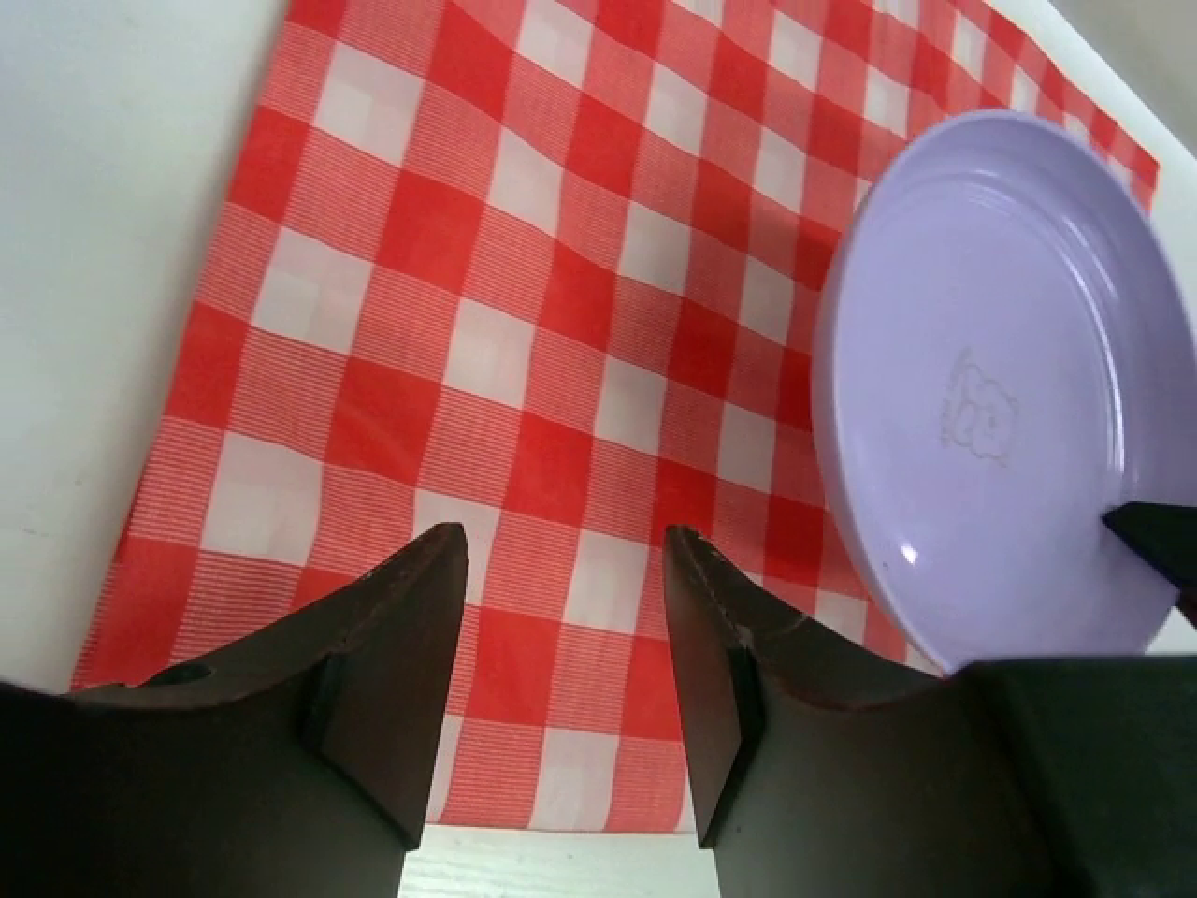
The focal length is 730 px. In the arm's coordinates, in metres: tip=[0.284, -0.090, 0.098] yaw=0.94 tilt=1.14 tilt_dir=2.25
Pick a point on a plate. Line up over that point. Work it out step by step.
Plate: at (1003, 382)
Where the gripper would land: (444, 558)
Gap right in the image ≈ 0.193 m
Gap up in the image ≈ 0.065 m
Image right, in the arm's axes = (cos(yaw), sin(yaw)) = (cos(0.94), sin(0.94)) = (0.590, 0.808)
Image up, in the arm's axes = (-sin(yaw), cos(yaw)) = (-0.808, 0.590)
Move = gap right × image right + gap up × image up = 0.193 × (0.590, 0.808) + 0.065 × (-0.808, 0.590) = (0.061, 0.194) m
Target = tip + move = (0.284, -0.090) + (0.061, 0.194) = (0.345, 0.104) m
Distance to move = √(0.061² + 0.194²) = 0.203 m
Lined up before moving (within 0.02 m)? 0.203 ≥ 0.02, so no
